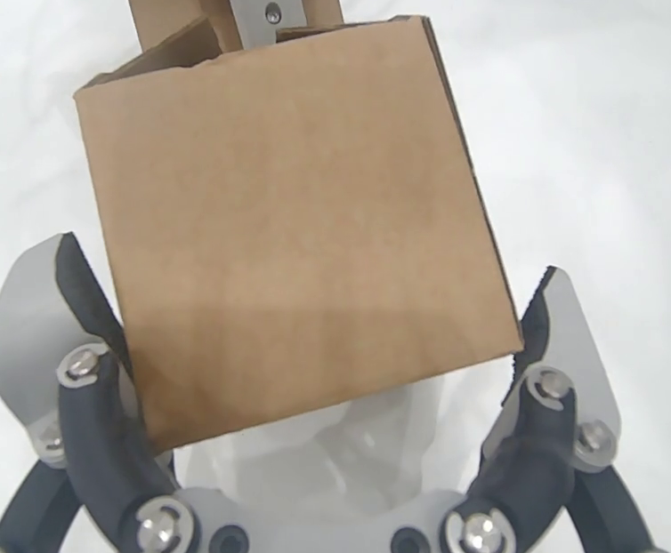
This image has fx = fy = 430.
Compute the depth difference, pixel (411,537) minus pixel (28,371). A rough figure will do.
-2 centimeters

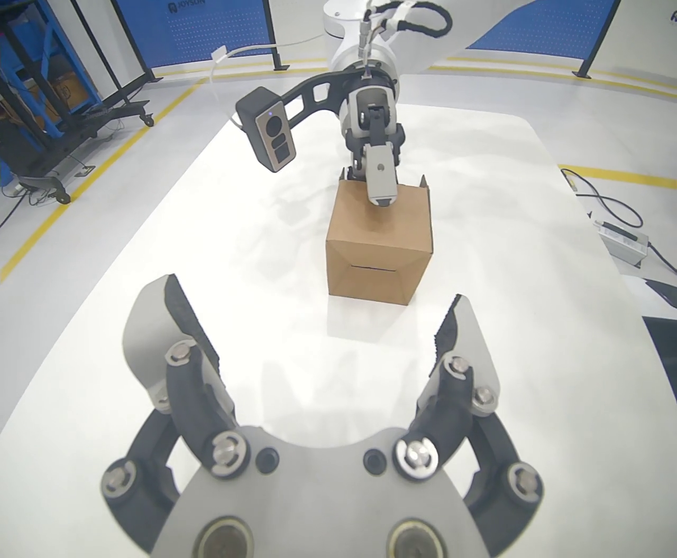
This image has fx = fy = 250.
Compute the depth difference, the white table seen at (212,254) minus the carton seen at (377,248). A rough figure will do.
10 centimeters

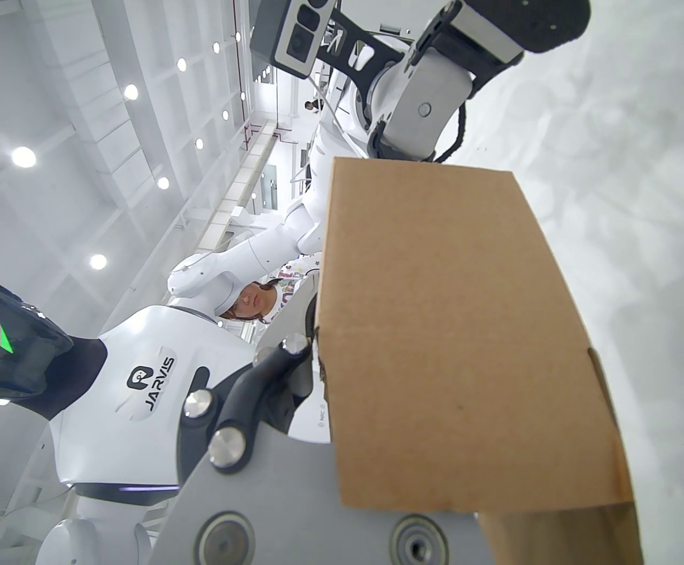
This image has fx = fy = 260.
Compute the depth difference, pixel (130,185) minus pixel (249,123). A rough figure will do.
-260 centimeters

